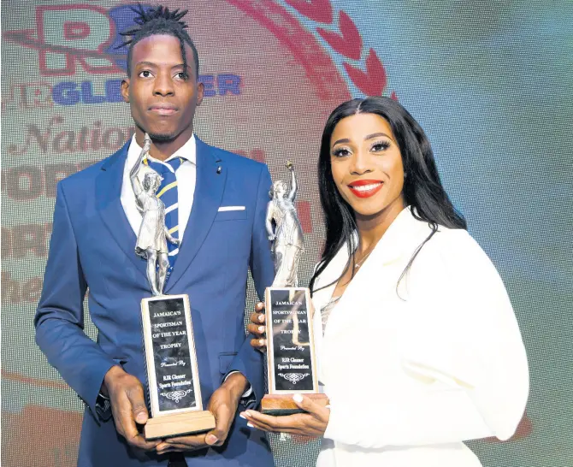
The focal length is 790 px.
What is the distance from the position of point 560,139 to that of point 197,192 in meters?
2.00

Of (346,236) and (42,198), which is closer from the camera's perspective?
(346,236)

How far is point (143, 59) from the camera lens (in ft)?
8.15

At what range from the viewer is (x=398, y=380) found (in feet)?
7.30

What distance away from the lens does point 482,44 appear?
3.64m

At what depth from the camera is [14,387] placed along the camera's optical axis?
336cm

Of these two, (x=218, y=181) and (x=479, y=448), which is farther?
(x=479, y=448)

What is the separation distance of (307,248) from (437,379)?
1399mm

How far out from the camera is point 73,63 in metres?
3.46

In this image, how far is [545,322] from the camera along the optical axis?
3.61 meters

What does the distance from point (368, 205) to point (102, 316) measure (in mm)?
886

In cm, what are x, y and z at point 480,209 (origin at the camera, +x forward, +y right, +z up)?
(359, 88, 11)

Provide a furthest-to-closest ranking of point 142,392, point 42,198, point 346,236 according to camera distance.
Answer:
point 42,198, point 346,236, point 142,392

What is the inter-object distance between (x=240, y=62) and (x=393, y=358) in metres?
1.75

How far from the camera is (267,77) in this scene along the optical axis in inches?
138

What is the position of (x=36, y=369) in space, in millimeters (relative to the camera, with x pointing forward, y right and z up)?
(3363, -1064, -580)

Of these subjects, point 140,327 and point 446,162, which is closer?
point 140,327

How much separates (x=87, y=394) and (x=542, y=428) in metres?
2.20

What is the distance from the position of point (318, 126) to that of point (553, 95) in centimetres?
112

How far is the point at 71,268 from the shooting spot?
2.48m

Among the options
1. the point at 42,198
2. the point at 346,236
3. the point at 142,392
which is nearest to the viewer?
the point at 142,392

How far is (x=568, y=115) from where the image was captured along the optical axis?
12.1 feet

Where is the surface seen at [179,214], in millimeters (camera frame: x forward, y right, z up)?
(2455, -333, 60)
